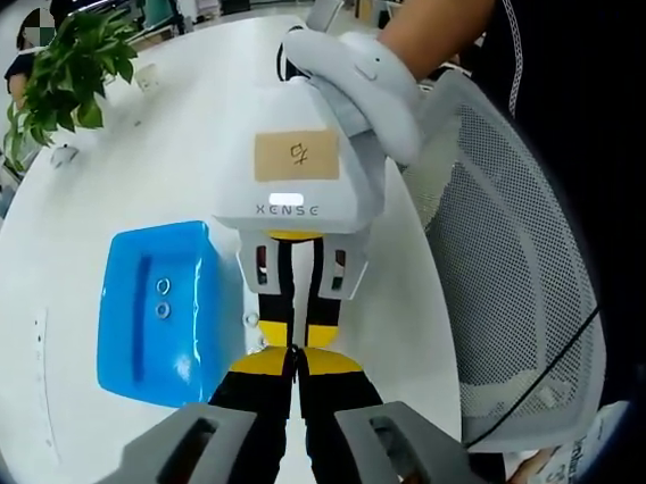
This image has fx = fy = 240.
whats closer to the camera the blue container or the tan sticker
the tan sticker
